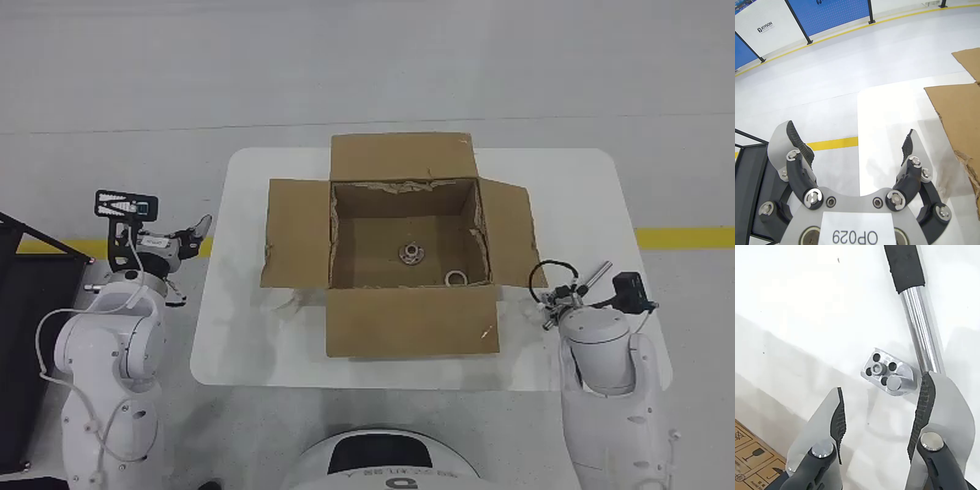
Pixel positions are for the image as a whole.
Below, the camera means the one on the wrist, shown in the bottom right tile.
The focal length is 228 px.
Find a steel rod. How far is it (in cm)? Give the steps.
Position in the image: (922, 322)
Endpoints: (889, 264), (918, 256)
Span in pixels = sqrt((918 - 889)^2 + (264 - 256)^2) = 30 px
Actual span ≈ 1.9 cm
Depth = focal length * actual span / span in pixels = 228 * 1.9 / 30 = 14.4 cm
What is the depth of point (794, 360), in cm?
22.1
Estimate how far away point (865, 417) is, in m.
0.203
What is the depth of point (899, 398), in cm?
18.3
